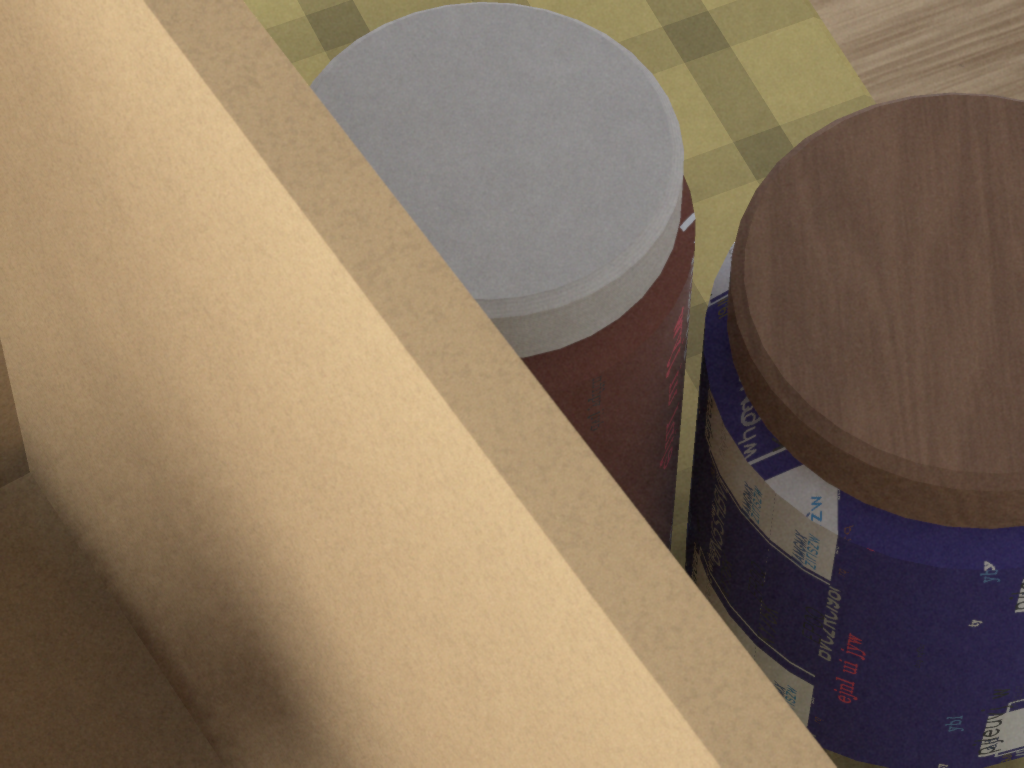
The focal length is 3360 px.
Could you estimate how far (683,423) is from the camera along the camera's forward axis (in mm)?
631

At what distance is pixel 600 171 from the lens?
50.6 centimetres

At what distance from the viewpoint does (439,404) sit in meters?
0.373

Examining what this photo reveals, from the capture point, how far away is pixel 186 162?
1.378 ft

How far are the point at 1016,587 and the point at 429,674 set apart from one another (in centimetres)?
13.5

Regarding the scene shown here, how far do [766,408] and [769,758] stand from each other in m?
0.187

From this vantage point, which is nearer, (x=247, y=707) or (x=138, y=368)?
(x=138, y=368)

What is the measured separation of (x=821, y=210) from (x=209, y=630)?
120mm

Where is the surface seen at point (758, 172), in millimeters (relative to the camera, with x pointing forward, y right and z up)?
(664, 49, 42)

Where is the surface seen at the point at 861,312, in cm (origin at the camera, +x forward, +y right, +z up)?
(53.0, 5.5, 1.1)

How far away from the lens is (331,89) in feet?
1.688

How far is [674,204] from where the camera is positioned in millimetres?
505

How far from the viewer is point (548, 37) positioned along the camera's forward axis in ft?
1.707

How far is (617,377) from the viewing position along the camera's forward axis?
51.4 centimetres

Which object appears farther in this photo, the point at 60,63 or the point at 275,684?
the point at 275,684

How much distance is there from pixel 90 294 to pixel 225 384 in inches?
2.19

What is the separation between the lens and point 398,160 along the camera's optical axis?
50.7cm

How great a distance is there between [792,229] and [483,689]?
0.487ft

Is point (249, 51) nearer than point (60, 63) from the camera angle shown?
Yes

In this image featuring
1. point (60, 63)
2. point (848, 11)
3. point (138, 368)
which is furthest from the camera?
point (848, 11)

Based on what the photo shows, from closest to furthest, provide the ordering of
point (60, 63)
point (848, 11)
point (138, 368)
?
point (60, 63) < point (138, 368) < point (848, 11)

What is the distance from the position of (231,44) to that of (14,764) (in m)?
0.224

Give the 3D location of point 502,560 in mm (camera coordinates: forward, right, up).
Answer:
(380, -1, -20)
